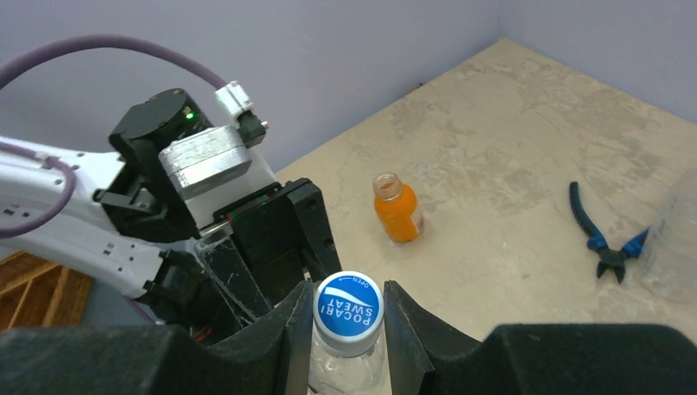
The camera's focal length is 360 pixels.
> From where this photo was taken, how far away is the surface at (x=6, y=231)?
Approximately 360 millimeters.
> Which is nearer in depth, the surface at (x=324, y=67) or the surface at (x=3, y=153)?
It's the surface at (x=3, y=153).
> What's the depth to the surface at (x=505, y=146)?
Roughly 603 millimeters from the viewpoint.
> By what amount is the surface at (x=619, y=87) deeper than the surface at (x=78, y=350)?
About 559 millimeters further away.
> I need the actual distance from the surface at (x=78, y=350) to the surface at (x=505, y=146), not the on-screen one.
The distance is about 645 millimeters.
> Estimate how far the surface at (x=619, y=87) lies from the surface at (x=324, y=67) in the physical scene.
My estimate is 526 millimeters.
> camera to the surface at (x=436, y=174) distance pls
Around 623 millimeters.
